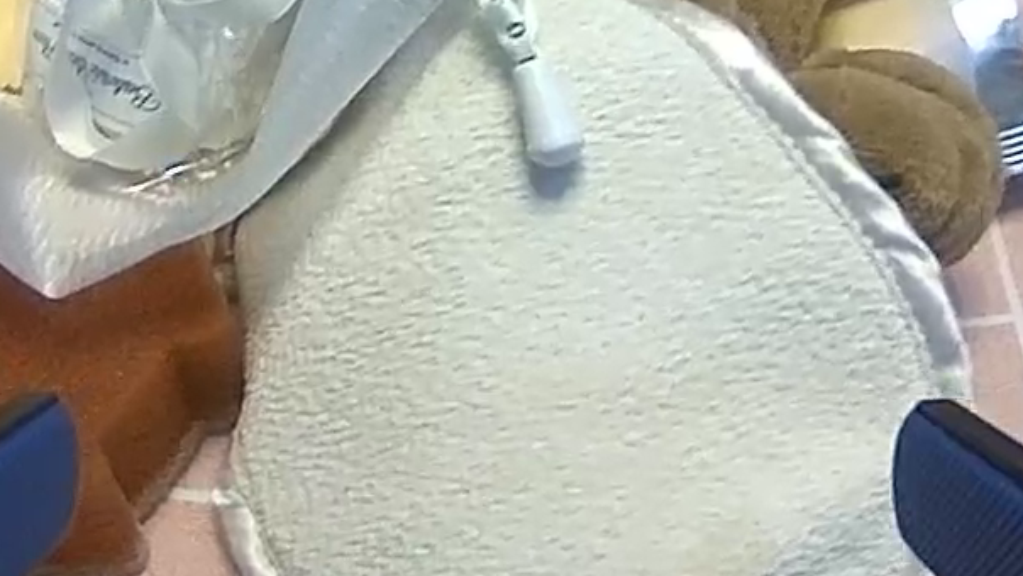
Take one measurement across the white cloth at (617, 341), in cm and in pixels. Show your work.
Physical size ≈ 12.5 cm
Edge pixels: (242, 304), (965, 376)
Size in pixels = √((965 - 242)² + (376 - 304)²) = 727 px
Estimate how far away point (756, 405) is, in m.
0.190
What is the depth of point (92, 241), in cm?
20.3
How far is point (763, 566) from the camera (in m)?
0.180
